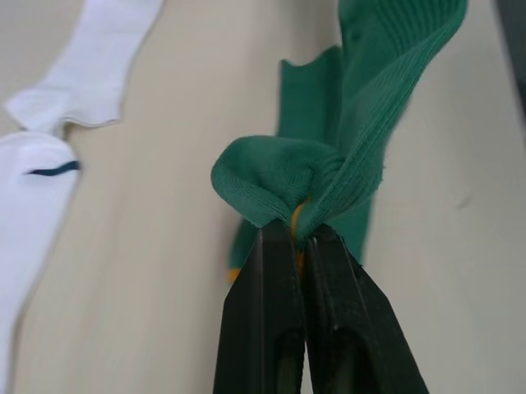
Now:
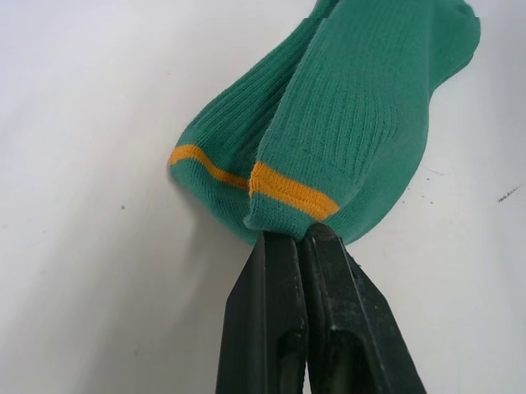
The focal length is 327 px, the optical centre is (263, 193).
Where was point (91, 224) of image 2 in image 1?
[189, 322]
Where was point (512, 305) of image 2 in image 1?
[495, 293]
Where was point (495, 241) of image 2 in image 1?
[469, 246]
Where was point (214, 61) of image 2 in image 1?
hidden
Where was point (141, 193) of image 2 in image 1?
[211, 293]
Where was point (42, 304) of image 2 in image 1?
[177, 379]
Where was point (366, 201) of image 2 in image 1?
hidden
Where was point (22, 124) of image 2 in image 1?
[133, 272]
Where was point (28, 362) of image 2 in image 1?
out of view
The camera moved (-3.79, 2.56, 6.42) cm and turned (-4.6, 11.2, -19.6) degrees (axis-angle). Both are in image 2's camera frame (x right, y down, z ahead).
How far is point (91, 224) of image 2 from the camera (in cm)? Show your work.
Same point in image 1: (189, 322)
Lens distortion: small
With the camera's turn undone = (189, 322) rotated by (4.6, -11.2, 19.6) degrees = (84, 257)
Disparity in y = 257 − 224 = 33 px
Pixels from centre = 257 − 193 = 64 px
Depth = (focal length × move down − pixels from centre × move ahead) / disparity = (327 × 2.56 − 64 × 6.42) / 33 = (837.12 − 410.88) / 33 = 426.24 / 33 = 12.9 cm
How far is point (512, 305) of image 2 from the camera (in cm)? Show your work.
Same point in image 1: (495, 293)
Lens distortion: small
With the camera's turn undone = (495, 293) rotated by (4.6, -11.2, 19.6) degrees = (371, 310)
Disparity in x = 371 − 512 = -141 px
Pixels from centre = 371 − 263 = 108 px
Depth = (focal length × move right − pixels from centre × move ahead) / disparity = (327 × (-3.79) − 108 × 6.42) / (-141) = (-1239.33 − 693.36) / (-141) = -1932.69 / (-141) = 13.7 cm
